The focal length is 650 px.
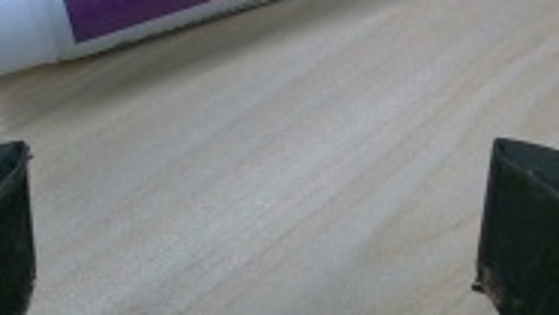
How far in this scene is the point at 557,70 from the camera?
0.165 m

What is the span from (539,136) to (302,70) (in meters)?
0.056

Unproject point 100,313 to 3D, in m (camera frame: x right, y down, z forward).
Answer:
(-0.035, 0.031, 0.126)

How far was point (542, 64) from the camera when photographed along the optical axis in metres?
0.166

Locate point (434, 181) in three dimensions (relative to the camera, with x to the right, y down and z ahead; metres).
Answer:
(0.033, 0.005, 0.147)

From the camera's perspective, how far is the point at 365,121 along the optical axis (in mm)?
153

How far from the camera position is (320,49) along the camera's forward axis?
0.162m

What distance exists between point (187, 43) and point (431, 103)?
0.060 m

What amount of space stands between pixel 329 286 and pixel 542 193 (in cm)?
5.6

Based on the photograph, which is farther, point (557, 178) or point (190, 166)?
point (190, 166)

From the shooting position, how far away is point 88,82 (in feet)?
0.498

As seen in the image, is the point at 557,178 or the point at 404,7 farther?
the point at 404,7

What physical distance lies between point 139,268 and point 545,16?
12.0 cm

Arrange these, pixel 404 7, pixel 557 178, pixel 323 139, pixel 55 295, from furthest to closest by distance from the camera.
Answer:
pixel 404 7
pixel 323 139
pixel 55 295
pixel 557 178

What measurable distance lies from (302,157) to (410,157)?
24mm

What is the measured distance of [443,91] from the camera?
0.159m

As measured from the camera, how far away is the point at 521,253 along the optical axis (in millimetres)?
93

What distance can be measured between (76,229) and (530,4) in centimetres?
12.7

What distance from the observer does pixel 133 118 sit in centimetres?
14.8

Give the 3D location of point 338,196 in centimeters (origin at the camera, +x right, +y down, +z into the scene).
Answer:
(1.2, 0.8, 14.3)

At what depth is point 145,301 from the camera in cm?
12.8

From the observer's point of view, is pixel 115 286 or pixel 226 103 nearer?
pixel 115 286

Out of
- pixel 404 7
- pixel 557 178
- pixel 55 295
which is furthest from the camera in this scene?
pixel 404 7
